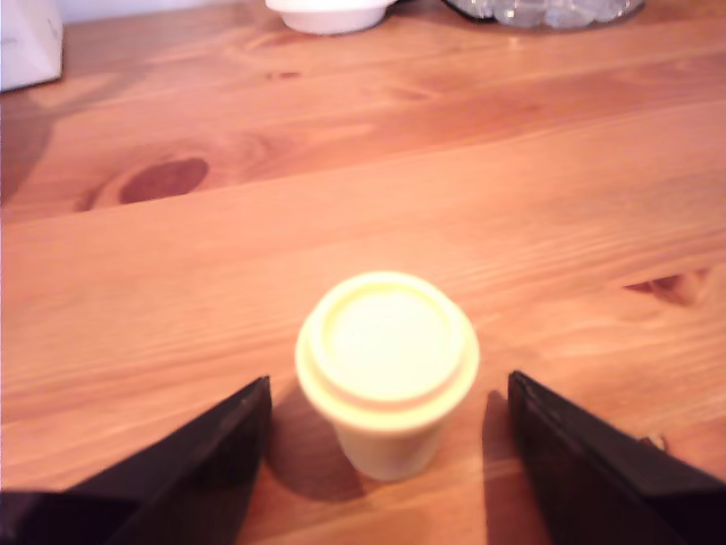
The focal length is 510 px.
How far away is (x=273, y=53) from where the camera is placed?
0.315m

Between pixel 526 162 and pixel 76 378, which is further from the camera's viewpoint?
pixel 526 162

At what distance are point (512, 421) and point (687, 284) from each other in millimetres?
79

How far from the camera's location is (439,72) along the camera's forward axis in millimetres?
282

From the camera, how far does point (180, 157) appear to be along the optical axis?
23.5cm

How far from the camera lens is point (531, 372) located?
5.60 inches

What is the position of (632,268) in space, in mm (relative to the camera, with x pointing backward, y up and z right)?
(-168, 1, 88)

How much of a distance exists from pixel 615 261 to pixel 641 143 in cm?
7.9

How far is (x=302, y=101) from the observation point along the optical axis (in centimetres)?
26.8

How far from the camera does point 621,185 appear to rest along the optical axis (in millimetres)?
200

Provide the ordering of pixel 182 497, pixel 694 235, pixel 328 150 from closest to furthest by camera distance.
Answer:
pixel 182 497 → pixel 694 235 → pixel 328 150

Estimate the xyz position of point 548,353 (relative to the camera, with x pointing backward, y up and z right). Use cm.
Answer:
(-14.7, -2.3, 5.3)

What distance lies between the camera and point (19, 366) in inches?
6.09

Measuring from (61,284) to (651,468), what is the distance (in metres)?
0.180

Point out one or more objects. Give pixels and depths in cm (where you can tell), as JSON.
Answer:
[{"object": "pale cream coffee capsule", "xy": [385, 366]}, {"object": "table", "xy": [475, 169], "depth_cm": 21.4}]

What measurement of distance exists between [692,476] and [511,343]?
71 mm

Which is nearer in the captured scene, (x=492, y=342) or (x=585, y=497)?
(x=585, y=497)

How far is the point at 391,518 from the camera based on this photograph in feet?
0.385
